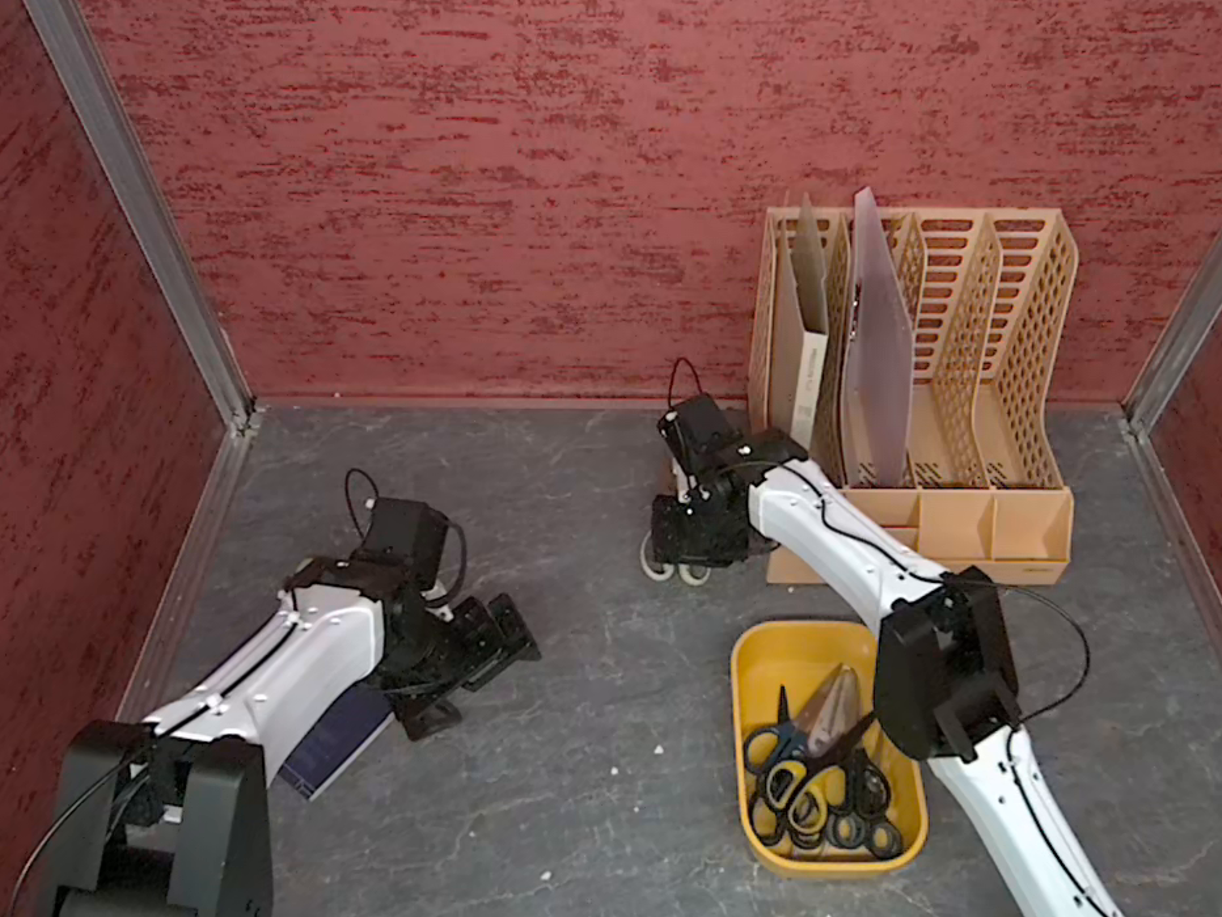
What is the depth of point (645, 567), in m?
1.04
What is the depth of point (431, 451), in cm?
118.5
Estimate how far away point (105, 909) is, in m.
0.45
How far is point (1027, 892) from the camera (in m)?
0.69
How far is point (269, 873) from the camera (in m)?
0.49
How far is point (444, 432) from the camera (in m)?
1.21
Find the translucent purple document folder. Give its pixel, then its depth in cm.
(879, 435), 119.0 cm
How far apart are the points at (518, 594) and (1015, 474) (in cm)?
62.1
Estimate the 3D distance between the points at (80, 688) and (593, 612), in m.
0.52
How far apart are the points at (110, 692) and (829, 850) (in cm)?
75.4
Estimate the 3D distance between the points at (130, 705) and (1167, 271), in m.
1.27
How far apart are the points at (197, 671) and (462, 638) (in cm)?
36.5
